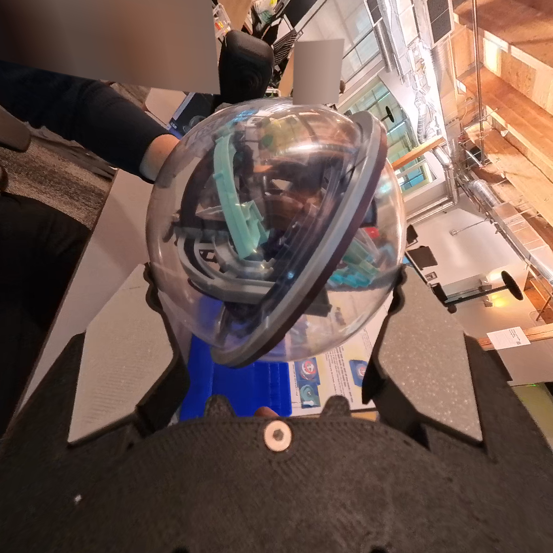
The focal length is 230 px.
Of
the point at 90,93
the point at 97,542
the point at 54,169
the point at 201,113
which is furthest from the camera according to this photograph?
the point at 54,169

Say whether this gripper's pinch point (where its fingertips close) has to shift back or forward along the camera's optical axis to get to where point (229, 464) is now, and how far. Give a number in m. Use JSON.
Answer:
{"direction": "back", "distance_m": 0.107}

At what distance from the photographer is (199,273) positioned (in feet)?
0.342

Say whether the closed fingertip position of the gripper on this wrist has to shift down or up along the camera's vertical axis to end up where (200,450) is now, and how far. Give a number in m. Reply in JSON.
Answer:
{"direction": "down", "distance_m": 0.050}

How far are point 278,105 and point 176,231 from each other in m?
0.081

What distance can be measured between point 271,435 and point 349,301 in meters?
0.070

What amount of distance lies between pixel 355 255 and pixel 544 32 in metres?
5.008

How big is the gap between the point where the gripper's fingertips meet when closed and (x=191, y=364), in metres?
0.390

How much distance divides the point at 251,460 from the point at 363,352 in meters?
0.590

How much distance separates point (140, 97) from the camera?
5.331 ft

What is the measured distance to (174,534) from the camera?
0.124 feet

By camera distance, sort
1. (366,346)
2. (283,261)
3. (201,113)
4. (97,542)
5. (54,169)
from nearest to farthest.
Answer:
(97,542) → (283,261) → (366,346) → (201,113) → (54,169)

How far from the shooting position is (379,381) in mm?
68

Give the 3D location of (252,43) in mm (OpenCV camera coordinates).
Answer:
(-20, -195, 194)

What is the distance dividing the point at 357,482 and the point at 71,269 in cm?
69.2

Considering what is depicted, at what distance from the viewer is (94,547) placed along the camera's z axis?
0.120 feet

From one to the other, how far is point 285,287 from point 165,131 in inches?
14.31

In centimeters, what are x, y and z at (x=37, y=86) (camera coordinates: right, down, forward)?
(-30.0, -24.0, 29.2)

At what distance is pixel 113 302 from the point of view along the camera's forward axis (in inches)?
3.65

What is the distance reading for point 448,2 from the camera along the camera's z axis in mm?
3304

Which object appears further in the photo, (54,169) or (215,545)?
(54,169)

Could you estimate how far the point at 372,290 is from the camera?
0.109 metres

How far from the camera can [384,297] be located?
4.59 inches

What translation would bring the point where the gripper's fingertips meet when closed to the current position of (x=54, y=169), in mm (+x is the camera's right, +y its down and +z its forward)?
(-1069, -501, 964)

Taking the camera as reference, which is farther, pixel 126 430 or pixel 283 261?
pixel 283 261

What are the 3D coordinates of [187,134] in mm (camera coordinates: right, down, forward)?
(-45, -71, 116)

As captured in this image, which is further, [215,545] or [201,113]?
[201,113]
